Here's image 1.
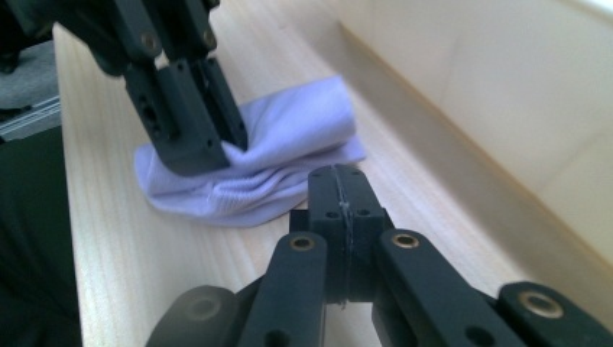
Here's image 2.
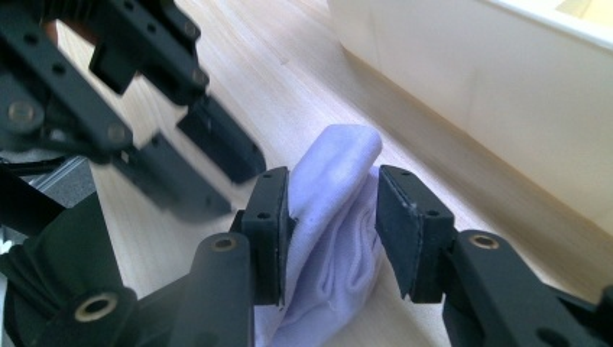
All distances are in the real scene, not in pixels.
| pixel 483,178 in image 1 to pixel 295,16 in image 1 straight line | 6.5 inches. |
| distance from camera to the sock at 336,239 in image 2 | 4.0 inches. |
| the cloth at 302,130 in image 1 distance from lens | 4.4 inches. |
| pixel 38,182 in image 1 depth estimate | 9.9 inches. |
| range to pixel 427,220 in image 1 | 5.2 inches. |
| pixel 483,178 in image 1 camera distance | 5.5 inches. |
